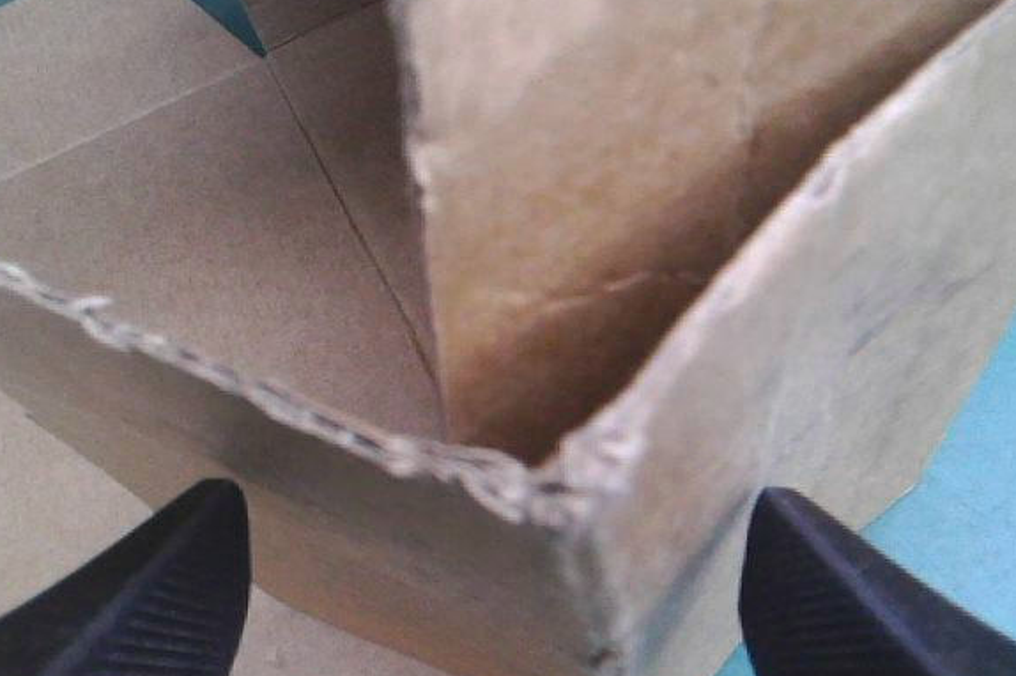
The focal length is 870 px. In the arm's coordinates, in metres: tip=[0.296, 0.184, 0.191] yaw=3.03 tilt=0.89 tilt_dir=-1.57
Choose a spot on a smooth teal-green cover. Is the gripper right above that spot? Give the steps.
Smooth teal-green cover: pixel (970, 531)
Spot straight below the gripper: (551, 669)
Offset right in the picture ≈ 0.109 m
Offset up in the picture ≈ 0.032 m
Picture right, in the arm's axes = (cos(yaw), sin(yaw)) = (cos(3.03), sin(3.03)) = (-0.994, 0.111)
Picture up, in the arm's axes = (-sin(yaw), cos(yaw)) = (-0.111, -0.994)
Move = offset right * picture right + offset up * picture up = 0.109 * (-0.994, 0.111) + 0.032 * (-0.111, -0.994) = (-0.112, -0.020) m
Goal = tip + move = (0.296, 0.184) + (-0.112, -0.020) = (0.184, 0.164) m
Distance to move = sqrt((-0.112)^2 + (-0.020)^2) = 0.114 m
Lined up (within 0.02 m)? 0.114 >= 0.02, so no
